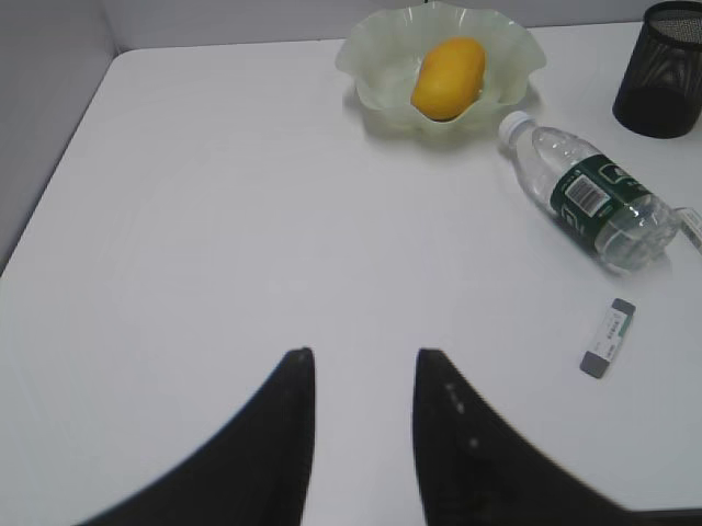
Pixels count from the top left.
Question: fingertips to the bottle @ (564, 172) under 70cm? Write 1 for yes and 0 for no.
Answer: 1

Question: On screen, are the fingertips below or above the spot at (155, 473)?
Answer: above

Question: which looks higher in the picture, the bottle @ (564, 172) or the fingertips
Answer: the bottle @ (564, 172)

